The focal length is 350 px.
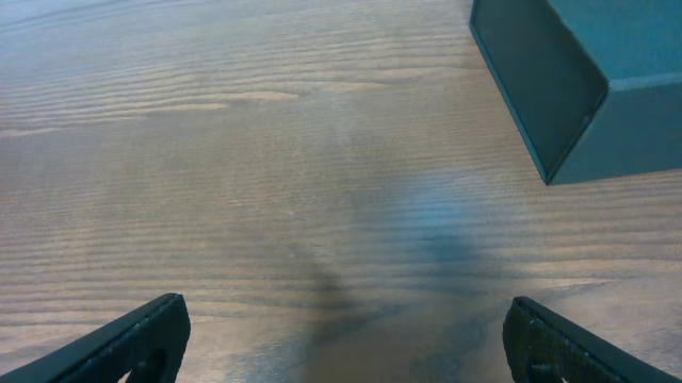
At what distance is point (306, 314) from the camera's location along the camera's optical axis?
0.633ft

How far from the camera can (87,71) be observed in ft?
1.172

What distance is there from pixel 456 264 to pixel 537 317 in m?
0.121

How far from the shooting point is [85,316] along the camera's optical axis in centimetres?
20.7

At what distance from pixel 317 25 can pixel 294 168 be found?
7.31 inches

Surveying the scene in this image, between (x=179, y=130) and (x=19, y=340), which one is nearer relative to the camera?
(x=19, y=340)

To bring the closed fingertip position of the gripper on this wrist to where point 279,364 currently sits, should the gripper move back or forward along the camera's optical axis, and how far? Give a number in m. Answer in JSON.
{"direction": "forward", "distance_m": 0.085}

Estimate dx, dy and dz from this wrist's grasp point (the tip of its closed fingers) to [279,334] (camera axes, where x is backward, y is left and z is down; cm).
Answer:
(-9.3, 3.4, 4.4)

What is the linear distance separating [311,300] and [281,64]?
8.87 inches

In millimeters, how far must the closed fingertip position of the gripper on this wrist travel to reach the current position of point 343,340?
99

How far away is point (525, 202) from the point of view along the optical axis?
215 millimetres

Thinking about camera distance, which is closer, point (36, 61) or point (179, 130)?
point (179, 130)

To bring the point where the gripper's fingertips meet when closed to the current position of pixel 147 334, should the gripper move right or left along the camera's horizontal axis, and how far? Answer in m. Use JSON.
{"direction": "left", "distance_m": 0.043}

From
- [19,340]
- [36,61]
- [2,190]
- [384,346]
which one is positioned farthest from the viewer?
[36,61]

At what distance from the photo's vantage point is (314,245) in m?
0.216

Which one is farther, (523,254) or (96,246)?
(96,246)

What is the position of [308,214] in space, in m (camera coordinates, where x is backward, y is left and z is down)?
(-0.229, 0.023, 0.015)

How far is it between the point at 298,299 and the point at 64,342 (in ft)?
0.460

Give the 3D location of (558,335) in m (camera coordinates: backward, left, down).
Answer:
(-0.072, -0.045, 0.030)

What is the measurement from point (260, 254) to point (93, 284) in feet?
0.360

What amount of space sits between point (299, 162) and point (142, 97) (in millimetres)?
183

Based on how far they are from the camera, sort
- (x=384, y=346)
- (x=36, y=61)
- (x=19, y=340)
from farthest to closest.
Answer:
(x=36, y=61)
(x=19, y=340)
(x=384, y=346)

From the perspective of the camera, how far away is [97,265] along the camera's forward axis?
0.226 m

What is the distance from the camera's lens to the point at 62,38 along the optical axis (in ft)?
1.323

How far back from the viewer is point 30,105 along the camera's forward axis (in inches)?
13.20

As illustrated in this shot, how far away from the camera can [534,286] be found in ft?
0.612

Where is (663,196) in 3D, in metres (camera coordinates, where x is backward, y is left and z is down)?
(-0.207, -0.193, 0.003)
